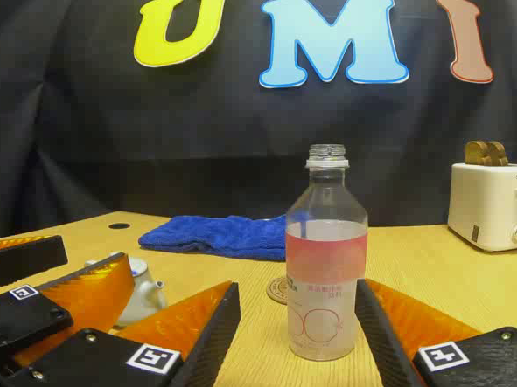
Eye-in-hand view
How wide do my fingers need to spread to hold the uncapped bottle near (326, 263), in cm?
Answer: 5.2 centimeters.
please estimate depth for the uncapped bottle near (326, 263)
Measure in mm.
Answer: 161 millimeters.
